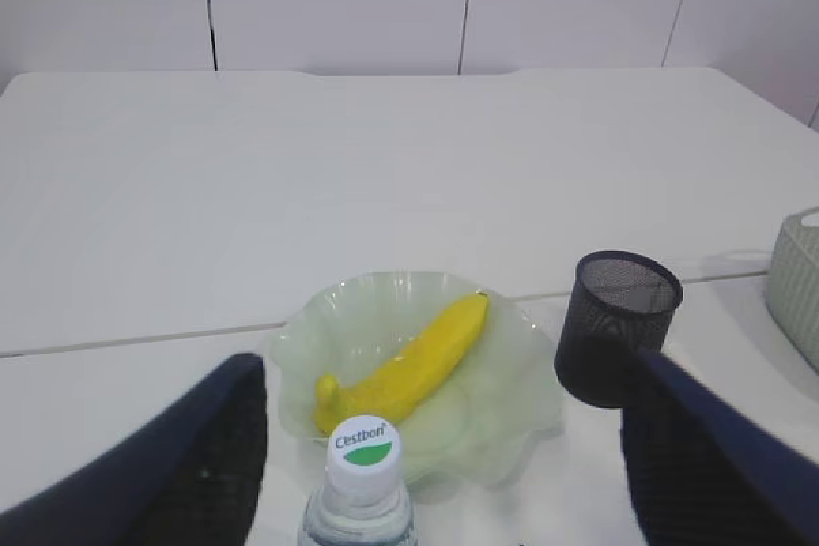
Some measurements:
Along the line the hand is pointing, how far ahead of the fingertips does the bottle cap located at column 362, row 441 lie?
13.8 centimetres
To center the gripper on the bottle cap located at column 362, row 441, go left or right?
left
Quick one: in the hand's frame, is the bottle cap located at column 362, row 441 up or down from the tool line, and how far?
down by 12.2 centimetres
